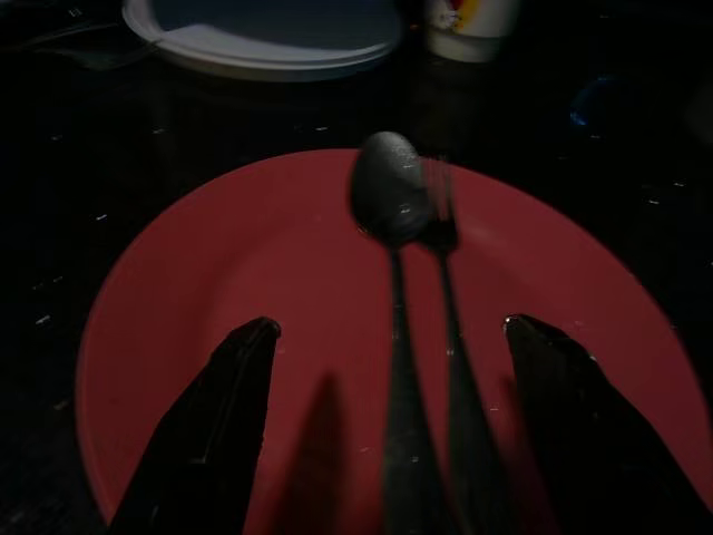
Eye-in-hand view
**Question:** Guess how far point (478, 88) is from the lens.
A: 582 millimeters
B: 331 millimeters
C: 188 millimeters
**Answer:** B

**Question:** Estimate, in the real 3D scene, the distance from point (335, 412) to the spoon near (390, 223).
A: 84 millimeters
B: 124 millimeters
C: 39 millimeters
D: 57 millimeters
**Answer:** A

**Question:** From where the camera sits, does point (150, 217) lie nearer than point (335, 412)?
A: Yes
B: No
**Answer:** B

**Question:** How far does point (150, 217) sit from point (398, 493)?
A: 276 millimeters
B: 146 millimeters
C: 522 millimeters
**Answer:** B

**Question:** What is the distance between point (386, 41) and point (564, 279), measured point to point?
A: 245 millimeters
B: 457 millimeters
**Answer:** A

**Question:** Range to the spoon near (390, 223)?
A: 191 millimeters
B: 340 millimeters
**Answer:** A

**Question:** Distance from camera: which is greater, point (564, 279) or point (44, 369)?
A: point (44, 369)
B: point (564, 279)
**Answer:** B

